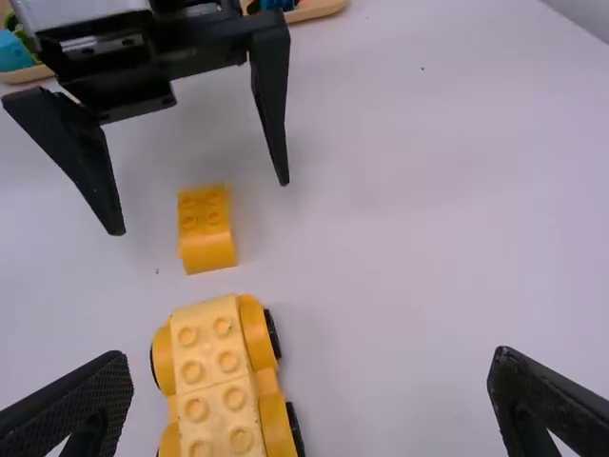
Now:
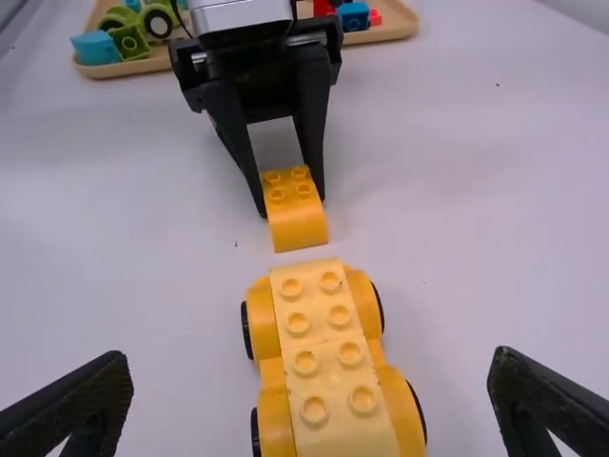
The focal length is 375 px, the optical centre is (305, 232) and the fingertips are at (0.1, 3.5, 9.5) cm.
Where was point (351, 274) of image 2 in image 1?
[246, 309]
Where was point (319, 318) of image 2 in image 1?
[209, 363]
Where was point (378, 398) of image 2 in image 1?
[254, 435]
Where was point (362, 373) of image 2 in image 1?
[242, 414]
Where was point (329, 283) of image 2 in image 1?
[221, 326]
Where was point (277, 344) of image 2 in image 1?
[175, 388]
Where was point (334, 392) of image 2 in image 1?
[217, 435]
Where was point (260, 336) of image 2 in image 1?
[164, 377]
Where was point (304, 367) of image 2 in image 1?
[192, 413]
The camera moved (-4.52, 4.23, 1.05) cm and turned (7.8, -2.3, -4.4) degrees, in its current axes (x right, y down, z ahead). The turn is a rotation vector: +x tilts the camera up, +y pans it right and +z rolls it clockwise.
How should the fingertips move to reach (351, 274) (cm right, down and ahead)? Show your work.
In image 1: (246, 309)
Lens distortion: small
Corrected for the turn = (246, 309) rotated by (-7.8, 2.3, 4.4) degrees = (252, 359)
Shift in x = 252 - 351 = -99 px
Pixels from centre = 252 - 305 = -53 px
Depth = (focal length × move right - pixels from centre × move ahead) / shift = (375 × (-4.52) - (-53) × 1.05) / (-99) = (-1695 - (-55.65)) / (-99) = -1639.35 / (-99) = 16.6 cm
Right of the camera = (x - centre x) × depth / focal length = (351 - 305) × 16.6 / 375 = 2.0 cm
Down from the camera = (y - centre y) × depth / focal length = (274 - 232) × 16.6 / 375 = 1.9 cm
Offset = (right, down, depth) - fingertips = (2.0, 1.9, 16.6) - (0.1, 3.5, 9.5) = (1.9, -1.6, 7.1) cm
Is that point where the fingertips would close? no
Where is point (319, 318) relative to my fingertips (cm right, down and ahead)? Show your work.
In image 1: (209, 363)
Lens distortion: small
Corrected for the turn = (209, 363) rotated by (-7.8, 2.3, 4.4) degrees = (208, 414)
Shift in x = 208 - 319 = -111 px
Pixels from centre = 208 - 305 = -97 px
Depth = (focal length × move right - pixels from centre × move ahead) / shift = (375 × (-4.52) - (-97) × 1.05) / (-111) = (-1695 - (-101.85)) / (-111) = -1593.15 / (-111) = 14.4 cm
Right of the camera = (x - centre x) × depth / focal length = (319 - 305) × 14.4 / 375 = 0.5 cm
Down from the camera = (y - centre y) × depth / focal length = (318 - 232) × 14.4 / 375 = 3.3 cm
Offset = (right, down, depth) - fingertips = (0.5, 3.3, 14.4) - (0.1, 3.5, 9.5) = (0.4, -0.2, 4.9) cm
Is that point where the fingertips would close? no
